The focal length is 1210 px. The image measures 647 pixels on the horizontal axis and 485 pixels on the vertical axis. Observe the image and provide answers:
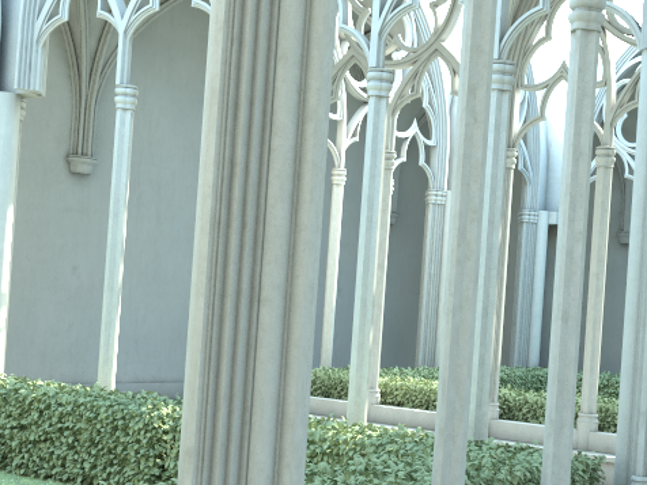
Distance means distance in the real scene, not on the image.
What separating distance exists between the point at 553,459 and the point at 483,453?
49.9 inches

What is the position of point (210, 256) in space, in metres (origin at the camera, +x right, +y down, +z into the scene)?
(-0.47, 0.06, 5.21)

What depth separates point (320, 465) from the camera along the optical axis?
729cm

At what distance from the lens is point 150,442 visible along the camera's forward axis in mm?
10876

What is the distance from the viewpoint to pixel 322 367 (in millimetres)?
18620

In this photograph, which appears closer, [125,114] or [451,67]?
[125,114]

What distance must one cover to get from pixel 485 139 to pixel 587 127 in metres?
1.27

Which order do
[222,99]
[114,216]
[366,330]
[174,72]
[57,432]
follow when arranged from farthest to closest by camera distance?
[174,72], [114,216], [57,432], [366,330], [222,99]

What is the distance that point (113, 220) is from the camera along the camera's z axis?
13.0 m

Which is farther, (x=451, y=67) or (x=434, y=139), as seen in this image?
(x=434, y=139)

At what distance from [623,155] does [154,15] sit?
9332 mm

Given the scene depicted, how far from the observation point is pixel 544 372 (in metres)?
22.8

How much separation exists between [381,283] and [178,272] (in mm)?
6837

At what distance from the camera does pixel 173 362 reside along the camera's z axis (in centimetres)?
2237

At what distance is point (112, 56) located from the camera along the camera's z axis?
2079cm

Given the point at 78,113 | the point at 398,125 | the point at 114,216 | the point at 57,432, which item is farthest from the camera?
the point at 398,125

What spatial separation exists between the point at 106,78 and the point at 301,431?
16.4m

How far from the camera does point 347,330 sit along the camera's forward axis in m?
26.3

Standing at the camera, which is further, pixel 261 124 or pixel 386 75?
pixel 386 75

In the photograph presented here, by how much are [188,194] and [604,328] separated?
10.9 metres

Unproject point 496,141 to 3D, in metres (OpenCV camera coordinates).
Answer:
(1.45, -0.85, 10.07)

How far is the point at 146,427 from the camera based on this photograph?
10.9m

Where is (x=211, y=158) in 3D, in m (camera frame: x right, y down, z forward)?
(-0.47, -0.35, 5.23)
